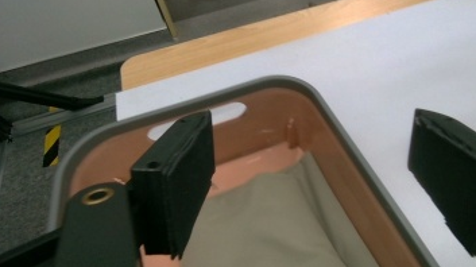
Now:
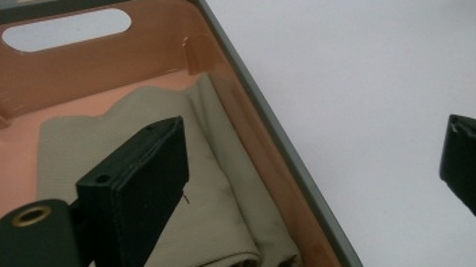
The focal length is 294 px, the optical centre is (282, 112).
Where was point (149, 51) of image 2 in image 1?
[256, 131]
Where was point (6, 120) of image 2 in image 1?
hidden
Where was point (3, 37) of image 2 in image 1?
[148, 135]
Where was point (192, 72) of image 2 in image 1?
[292, 146]
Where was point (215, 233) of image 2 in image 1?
out of view
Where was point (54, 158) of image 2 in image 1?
[196, 249]
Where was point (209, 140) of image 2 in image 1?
[325, 228]
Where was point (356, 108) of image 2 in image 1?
hidden
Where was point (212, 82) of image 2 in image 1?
[317, 163]
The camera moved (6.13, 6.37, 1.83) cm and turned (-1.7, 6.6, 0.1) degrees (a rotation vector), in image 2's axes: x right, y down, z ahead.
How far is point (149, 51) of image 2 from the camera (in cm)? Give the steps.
Same point in image 1: (256, 131)
Lens distortion: small
Without the rotation = (256, 131) rotated by (1.7, -6.6, -0.1) degrees = (221, 123)
Shift in x = 221 - 149 = 72 px
Pixels from centre = 221 - 282 = -61 px
Depth = (focal length · move right - pixels from centre · move ahead) / shift = (294 · 6.13 - (-61) · 1.83) / 72 = (1802.22 - (-111.63)) / 72 = 1913.85 / 72 = 26.6 cm
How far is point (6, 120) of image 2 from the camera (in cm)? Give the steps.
Same point in image 1: hidden, so can't triangulate
Depth by eye ≈ 23.4 cm
